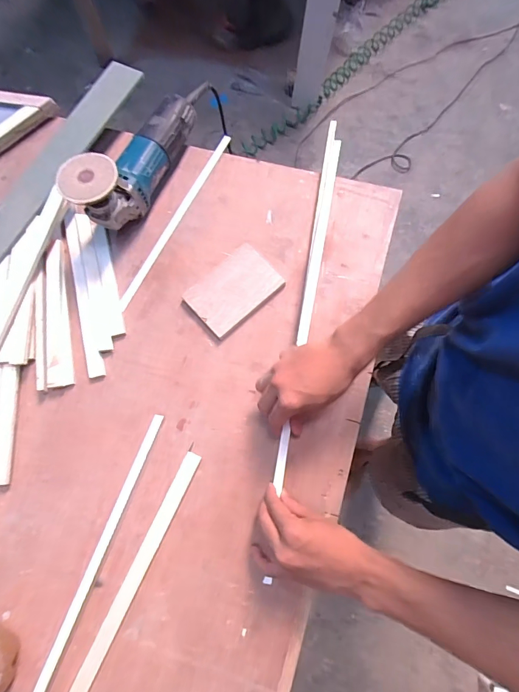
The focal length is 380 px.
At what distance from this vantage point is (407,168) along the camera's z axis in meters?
1.639

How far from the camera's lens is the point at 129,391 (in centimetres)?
54.1

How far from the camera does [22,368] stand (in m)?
0.545

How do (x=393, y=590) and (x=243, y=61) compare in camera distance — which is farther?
(x=243, y=61)

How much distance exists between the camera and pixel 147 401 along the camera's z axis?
53.1cm

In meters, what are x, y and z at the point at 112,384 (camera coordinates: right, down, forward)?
(-0.209, 0.056, 0.545)

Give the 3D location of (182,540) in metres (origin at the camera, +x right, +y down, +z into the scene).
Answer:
(-0.098, 0.249, 0.481)

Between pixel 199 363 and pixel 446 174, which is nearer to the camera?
pixel 199 363

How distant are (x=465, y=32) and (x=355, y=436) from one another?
7.709ft

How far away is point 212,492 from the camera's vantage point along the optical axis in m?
0.495

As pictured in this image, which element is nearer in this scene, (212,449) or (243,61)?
(212,449)

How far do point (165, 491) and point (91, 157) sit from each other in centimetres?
45.0

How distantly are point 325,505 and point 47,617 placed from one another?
371 mm

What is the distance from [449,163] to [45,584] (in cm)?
190.6

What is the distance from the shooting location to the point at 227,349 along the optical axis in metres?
0.546

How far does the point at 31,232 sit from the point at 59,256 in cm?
5.3

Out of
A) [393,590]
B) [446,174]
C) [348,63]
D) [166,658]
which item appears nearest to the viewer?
[393,590]

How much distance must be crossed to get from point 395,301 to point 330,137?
1.215 feet

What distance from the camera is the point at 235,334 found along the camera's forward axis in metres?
0.547

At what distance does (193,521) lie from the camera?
1.600 feet

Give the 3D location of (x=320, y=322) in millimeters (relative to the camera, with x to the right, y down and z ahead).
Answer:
(88, -33, 547)

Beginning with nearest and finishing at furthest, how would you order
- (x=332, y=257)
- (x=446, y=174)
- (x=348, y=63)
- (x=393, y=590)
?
(x=393, y=590), (x=332, y=257), (x=446, y=174), (x=348, y=63)

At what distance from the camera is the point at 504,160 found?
62.83 inches
